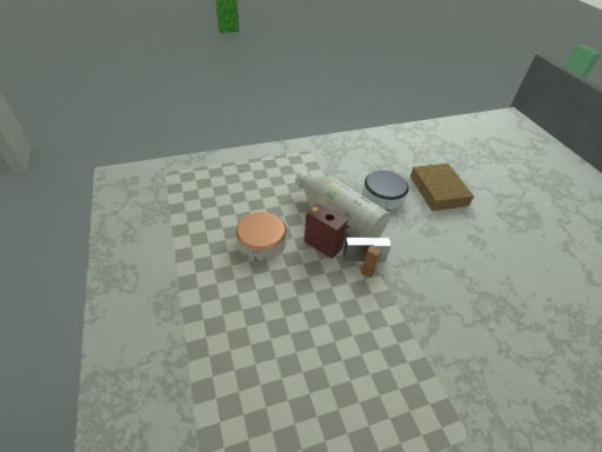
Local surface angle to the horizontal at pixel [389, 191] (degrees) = 2
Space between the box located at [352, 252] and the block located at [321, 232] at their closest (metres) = 0.007
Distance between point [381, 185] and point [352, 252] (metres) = 0.173
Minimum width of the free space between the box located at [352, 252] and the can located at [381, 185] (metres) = 0.107
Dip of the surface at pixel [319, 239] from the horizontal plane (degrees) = 90
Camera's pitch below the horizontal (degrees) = 47
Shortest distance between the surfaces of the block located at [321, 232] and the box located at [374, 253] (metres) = 0.050
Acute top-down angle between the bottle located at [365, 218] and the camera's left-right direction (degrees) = 44
